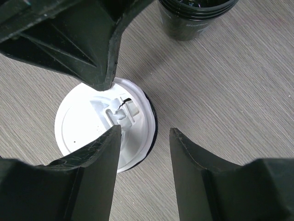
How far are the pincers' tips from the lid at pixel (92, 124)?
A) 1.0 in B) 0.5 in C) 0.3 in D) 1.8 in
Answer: D)
